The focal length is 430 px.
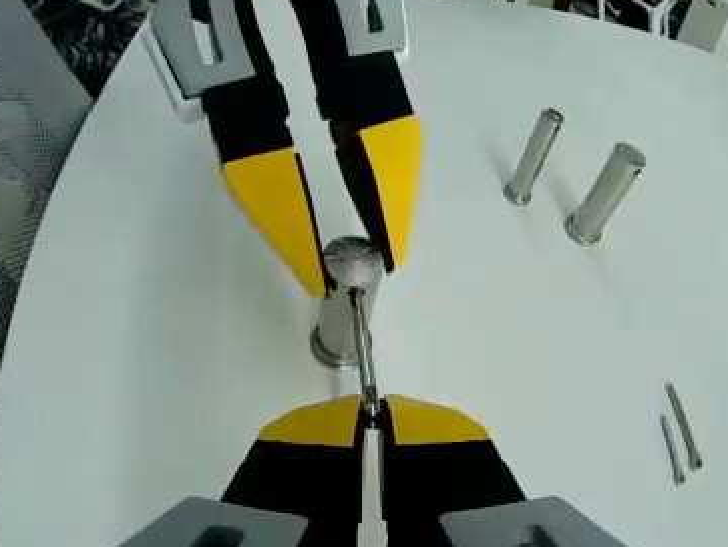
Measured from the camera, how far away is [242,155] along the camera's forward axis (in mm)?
108

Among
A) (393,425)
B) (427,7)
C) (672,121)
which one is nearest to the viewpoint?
(393,425)

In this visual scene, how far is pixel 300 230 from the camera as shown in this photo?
117mm

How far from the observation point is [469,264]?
0.22 metres

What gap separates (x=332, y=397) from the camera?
17.1cm

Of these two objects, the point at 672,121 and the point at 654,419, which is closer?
the point at 654,419

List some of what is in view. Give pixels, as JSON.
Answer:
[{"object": "cotter pin", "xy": [367, 334]}]

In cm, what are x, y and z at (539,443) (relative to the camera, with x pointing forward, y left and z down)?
(16.5, -7.6, 7.6)

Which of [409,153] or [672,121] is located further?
[672,121]

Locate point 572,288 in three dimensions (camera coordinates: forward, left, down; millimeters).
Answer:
(213, -113, 11)

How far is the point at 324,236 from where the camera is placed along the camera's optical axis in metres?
0.22

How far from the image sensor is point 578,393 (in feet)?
0.59

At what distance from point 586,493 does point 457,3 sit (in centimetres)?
53.0

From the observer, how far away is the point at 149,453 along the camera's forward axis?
0.14m

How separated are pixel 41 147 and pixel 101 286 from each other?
0.14m

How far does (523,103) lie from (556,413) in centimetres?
25.4

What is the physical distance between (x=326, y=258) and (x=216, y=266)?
3.65 inches

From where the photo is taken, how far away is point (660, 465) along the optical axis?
0.514 feet
